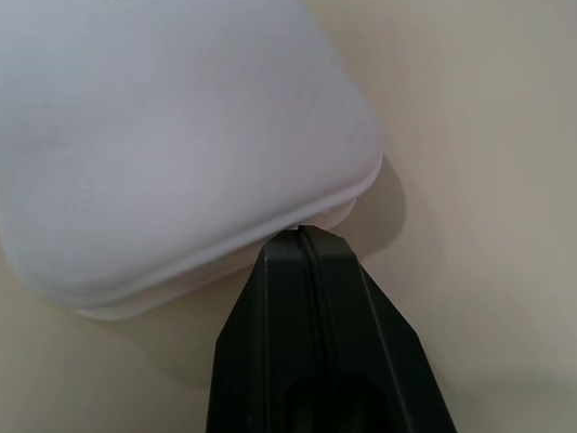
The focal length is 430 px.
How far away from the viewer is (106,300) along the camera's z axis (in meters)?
0.078

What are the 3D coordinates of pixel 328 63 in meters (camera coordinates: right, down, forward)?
(0.009, -0.037, 0.101)

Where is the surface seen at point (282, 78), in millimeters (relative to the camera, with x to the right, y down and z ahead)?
(-2, -31, 94)

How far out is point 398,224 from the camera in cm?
11.6

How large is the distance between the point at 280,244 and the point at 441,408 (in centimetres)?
3.3

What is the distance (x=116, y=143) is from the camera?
0.084 meters

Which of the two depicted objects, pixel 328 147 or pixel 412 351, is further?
pixel 328 147

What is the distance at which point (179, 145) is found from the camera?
3.38 inches

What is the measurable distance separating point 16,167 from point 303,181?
0.187ft

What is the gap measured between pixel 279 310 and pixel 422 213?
68mm

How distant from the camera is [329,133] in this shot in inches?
3.59

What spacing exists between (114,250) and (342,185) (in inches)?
1.82

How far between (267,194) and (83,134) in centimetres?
4.0

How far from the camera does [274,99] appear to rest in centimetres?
9.2

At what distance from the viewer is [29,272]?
76mm

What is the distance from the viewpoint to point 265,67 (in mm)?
95

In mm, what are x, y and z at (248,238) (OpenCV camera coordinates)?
(-8, 4, 81)

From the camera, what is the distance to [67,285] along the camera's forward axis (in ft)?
0.245

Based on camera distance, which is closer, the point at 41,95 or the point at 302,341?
the point at 302,341

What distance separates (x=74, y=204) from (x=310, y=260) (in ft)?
0.150

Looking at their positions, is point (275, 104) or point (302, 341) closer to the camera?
point (302, 341)
